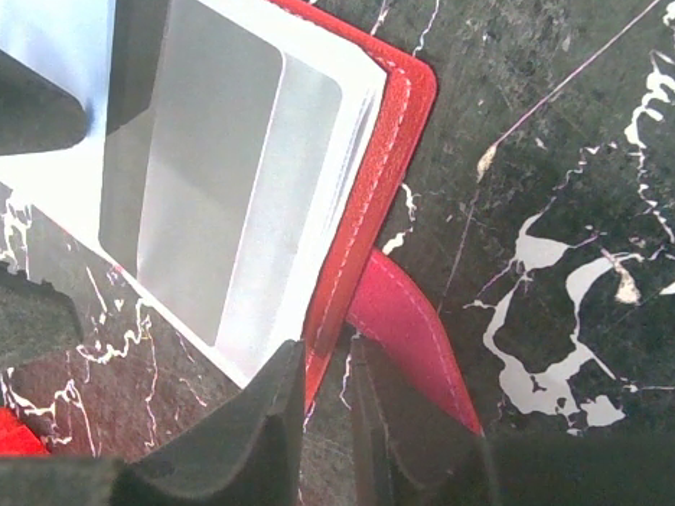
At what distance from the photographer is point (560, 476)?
0.107ft

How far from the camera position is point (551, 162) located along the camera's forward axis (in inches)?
4.37

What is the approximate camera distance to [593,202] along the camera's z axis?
10.9 cm

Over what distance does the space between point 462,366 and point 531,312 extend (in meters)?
0.02

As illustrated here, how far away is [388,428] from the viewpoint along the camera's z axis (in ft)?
0.29

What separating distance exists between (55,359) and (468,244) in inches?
8.02

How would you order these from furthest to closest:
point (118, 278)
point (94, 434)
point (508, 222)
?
point (94, 434) > point (118, 278) > point (508, 222)

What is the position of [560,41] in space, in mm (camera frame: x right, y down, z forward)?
(37, -35, 104)

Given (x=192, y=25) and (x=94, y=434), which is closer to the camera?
(x=192, y=25)

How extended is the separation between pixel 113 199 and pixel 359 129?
0.09 meters

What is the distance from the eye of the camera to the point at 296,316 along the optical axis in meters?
0.15

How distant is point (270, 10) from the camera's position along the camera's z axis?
0.13 m

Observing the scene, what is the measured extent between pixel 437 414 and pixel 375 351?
38mm

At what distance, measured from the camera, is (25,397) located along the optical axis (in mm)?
295

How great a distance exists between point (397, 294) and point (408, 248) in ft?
0.03

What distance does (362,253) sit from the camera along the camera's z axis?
0.454 feet

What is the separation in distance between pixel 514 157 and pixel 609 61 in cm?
2.3

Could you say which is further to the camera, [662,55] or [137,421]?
[137,421]

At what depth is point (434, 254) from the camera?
0.13 m

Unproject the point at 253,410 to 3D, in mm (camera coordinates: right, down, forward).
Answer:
(-13, 24, 96)

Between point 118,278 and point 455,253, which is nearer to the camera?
point 455,253

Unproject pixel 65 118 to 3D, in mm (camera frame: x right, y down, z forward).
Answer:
(-76, -37, 175)

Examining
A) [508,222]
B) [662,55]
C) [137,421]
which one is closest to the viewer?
[662,55]
